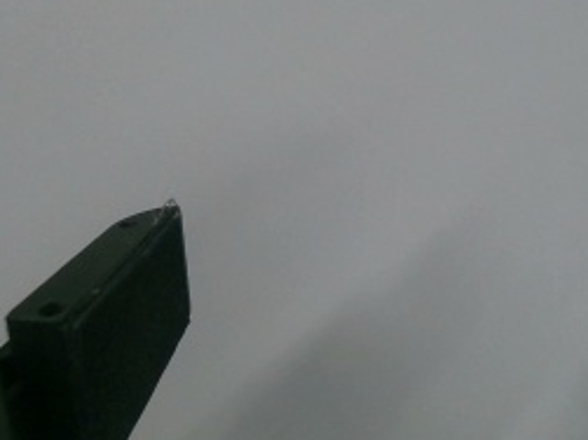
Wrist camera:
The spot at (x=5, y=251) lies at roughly 174 mm from the camera.
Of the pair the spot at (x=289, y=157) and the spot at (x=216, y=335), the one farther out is the spot at (x=289, y=157).
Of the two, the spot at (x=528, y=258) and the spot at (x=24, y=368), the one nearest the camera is the spot at (x=24, y=368).
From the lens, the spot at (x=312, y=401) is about 136 mm away.
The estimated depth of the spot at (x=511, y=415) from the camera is 127 mm.
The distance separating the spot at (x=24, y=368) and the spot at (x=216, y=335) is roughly 84 mm.
